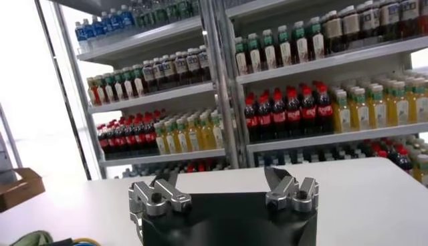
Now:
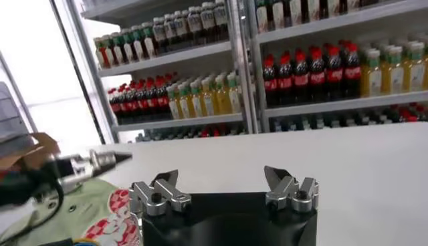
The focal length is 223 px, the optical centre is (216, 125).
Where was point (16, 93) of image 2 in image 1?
[5, 127]
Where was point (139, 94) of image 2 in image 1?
[127, 130]
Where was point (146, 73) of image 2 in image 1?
[136, 110]
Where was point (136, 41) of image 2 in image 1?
[126, 81]
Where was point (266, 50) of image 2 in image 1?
[248, 89]
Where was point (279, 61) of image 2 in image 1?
[259, 100]
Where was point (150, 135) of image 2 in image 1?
[137, 170]
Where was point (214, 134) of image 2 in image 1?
[199, 169]
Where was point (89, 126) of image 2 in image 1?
[76, 161]
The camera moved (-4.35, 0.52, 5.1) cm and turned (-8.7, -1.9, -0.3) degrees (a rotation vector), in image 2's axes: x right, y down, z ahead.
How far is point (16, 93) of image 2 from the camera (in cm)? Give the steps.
Same point in image 1: (5, 127)
Lens distortion: small
Without the rotation = (5, 127) rotated by (8.7, 1.9, 0.3) degrees = (17, 92)
Shift in x = 17 - 16 = 1 px, too small to triangulate
Estimated depth ≈ 263.0 cm
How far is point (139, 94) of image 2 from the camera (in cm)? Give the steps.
Same point in image 1: (127, 130)
Lens distortion: small
Without the rotation = (127, 130) rotated by (8.7, 1.9, 0.3) degrees = (135, 96)
Shift in x = 135 - 139 = -4 px, too small to triangulate
Estimated depth ≈ 132.0 cm
